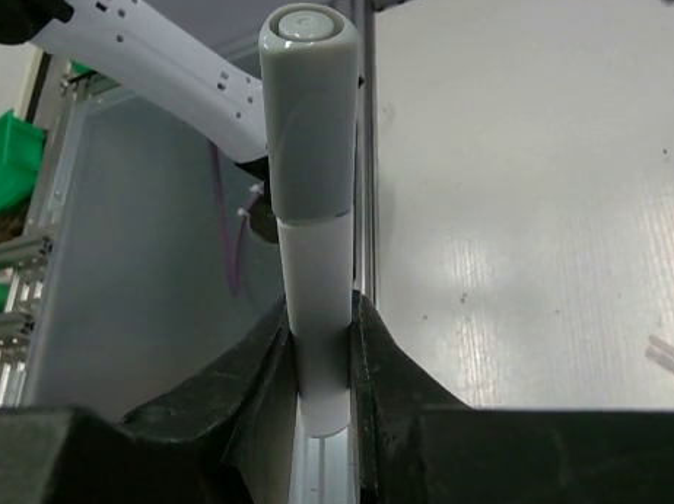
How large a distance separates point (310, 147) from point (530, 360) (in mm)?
452

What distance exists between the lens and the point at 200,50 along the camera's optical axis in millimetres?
452

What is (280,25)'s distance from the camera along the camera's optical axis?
68 mm

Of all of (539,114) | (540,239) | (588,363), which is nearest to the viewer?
(588,363)

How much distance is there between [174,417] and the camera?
73 mm

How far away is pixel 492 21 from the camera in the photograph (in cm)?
63.0

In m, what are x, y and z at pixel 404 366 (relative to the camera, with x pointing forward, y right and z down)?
(0.096, 0.011, 0.019)

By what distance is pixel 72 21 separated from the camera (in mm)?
379

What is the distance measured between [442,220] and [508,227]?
6.6 centimetres

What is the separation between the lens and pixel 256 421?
76 mm

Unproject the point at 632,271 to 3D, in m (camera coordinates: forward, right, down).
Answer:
(0.470, 0.245, 0.016)

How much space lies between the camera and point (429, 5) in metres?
0.682

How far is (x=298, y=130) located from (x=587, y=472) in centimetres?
5.5

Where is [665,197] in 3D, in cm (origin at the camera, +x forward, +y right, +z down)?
(47.9, 28.0, -4.7)

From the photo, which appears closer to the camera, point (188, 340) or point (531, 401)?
point (531, 401)

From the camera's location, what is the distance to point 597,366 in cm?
45.8

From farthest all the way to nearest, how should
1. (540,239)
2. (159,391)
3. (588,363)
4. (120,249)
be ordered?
(120,249), (159,391), (540,239), (588,363)

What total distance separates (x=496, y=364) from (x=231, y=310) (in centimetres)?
30.0

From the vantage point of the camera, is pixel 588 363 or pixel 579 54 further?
pixel 579 54

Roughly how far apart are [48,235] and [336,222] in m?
0.863

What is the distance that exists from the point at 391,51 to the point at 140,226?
39.9 cm

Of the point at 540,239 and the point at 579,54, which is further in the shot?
the point at 579,54

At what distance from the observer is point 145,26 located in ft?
1.357
